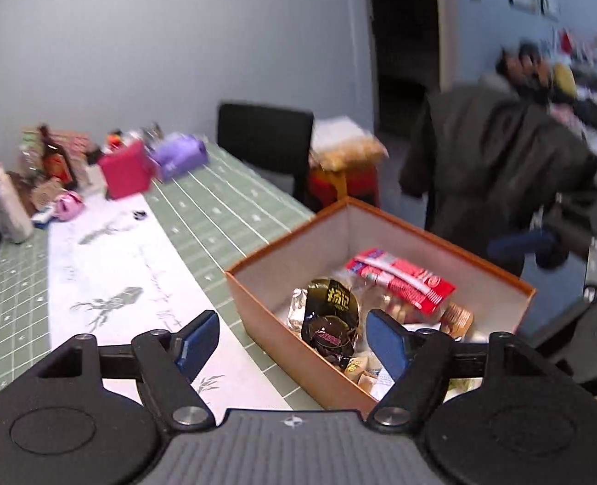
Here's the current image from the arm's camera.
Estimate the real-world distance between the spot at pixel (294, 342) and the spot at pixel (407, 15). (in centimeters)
Best guess: 282.2 cm.
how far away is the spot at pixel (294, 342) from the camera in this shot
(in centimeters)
31.4 cm, roughly.
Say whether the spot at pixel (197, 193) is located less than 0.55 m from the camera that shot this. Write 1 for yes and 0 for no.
0
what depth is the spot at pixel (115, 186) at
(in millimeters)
822 mm, roughly.
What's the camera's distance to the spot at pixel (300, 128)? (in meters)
0.818 m, roughly.
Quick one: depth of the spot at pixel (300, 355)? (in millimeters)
315 mm from the camera.
